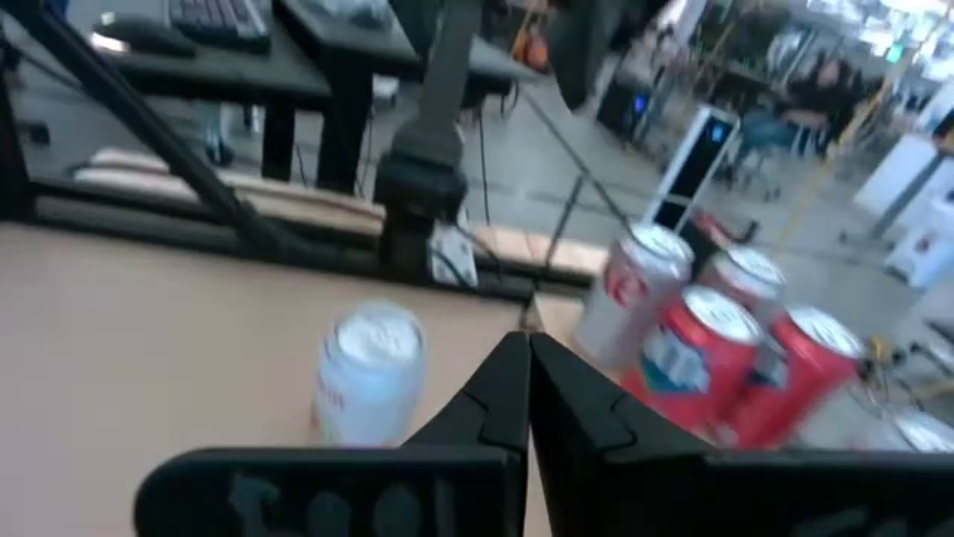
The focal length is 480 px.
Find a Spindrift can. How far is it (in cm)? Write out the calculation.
Position in the image: (687, 379)
Edge pixels: (654, 332), (742, 385)
Size in pixels = √((742 − 654)² + (385 − 332)²) = 103 px
Physical size ≈ 6.9 cm
Distance = focal length × physical size / size in pixels = 480 × 6.9 / 103 = 32.2 cm
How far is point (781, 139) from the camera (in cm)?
440.2
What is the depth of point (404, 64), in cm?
84.8
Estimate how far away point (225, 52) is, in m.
0.812
